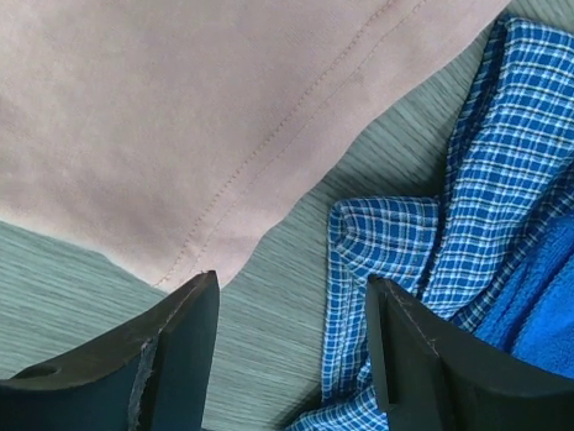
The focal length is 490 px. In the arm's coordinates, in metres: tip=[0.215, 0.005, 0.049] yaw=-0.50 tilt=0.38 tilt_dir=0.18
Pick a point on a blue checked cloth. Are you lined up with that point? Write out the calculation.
Blue checked cloth: at (568, 121)
Where the gripper would land: (266, 221)
Gap right in the image ≈ 0.113 m
Gap up in the image ≈ 0.030 m
Image right, in the arm's axes = (cos(yaw), sin(yaw)) = (cos(-0.50), sin(-0.50)) = (0.878, -0.479)
Image up, in the arm's axes = (-sin(yaw), cos(yaw)) = (0.479, 0.878)
Move = gap right · image right + gap up · image up = 0.113 · (0.878, -0.479) + 0.030 · (0.479, 0.878) = (0.114, -0.028) m
Goal = tip + move = (0.215, 0.005) + (0.114, -0.028) = (0.329, -0.023) m
Distance to move = √(0.114² + (-0.028)²) = 0.117 m
Lined up (within 0.02 m)? 0.117 ≥ 0.02, so no
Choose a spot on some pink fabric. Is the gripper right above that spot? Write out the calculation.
Pink fabric: at (135, 94)
Where the gripper would land: (266, 221)
Gap right in the image ≈ -0.037 m
Gap up in the image ≈ 0.051 m
Image right, in the arm's axes = (cos(yaw), sin(yaw)) = (cos(-0.50), sin(-0.50)) = (0.878, -0.479)
Image up, in the arm's axes = (-sin(yaw), cos(yaw)) = (0.479, 0.878)
Move = gap right · image right + gap up · image up = -0.037 · (0.878, -0.479) + 0.051 · (0.479, 0.878) = (-0.008, 0.063) m
Goal = tip + move = (0.215, 0.005) + (-0.008, 0.063) = (0.207, 0.068) m
Distance to move = √((-0.008)² + 0.063²) = 0.064 m
Lined up (within 0.02 m)? 0.064 ≥ 0.02, so no
